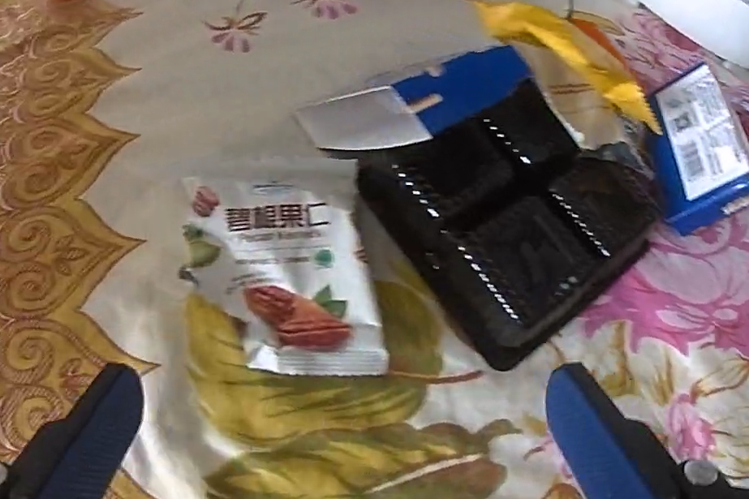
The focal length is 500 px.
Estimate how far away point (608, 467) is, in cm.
7.6
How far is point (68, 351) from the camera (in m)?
0.182
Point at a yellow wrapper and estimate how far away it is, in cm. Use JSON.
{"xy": [560, 45], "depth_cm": 18.7}
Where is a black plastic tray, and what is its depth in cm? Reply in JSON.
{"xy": [507, 223], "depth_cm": 19.3}
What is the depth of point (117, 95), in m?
0.252
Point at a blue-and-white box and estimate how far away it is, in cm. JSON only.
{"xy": [702, 146], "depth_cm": 21.1}
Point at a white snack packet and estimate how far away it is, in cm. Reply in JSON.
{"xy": [288, 276], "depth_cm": 19.6}
